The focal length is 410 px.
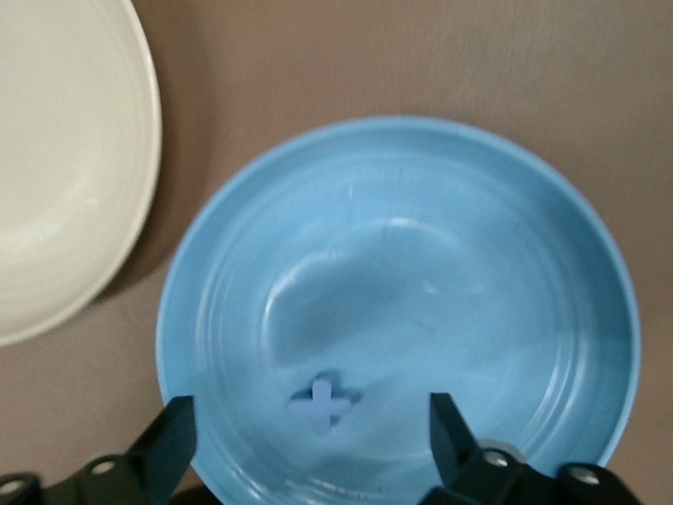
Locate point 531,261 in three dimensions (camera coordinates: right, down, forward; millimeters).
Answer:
(83, 3, 175)

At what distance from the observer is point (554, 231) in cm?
16.6

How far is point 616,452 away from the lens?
197 millimetres

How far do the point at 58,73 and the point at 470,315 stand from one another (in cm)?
21.2

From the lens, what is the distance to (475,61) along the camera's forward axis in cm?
17.2

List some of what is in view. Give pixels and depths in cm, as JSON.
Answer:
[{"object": "small blue letter", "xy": [324, 401], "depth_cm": 18.7}]

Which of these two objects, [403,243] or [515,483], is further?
[403,243]

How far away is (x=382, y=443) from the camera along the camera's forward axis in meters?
0.19

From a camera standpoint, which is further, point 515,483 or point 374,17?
point 374,17

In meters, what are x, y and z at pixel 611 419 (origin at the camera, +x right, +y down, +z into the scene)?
(0.113, 0.068, 0.167)

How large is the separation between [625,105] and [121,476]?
0.735ft

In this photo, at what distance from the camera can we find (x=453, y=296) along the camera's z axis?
18.3cm

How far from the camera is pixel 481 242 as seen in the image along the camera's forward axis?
177 mm

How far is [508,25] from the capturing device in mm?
169

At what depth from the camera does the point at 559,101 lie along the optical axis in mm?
173

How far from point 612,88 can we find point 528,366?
0.412ft

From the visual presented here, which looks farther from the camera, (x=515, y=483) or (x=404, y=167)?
(x=404, y=167)

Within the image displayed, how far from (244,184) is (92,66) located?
0.294ft
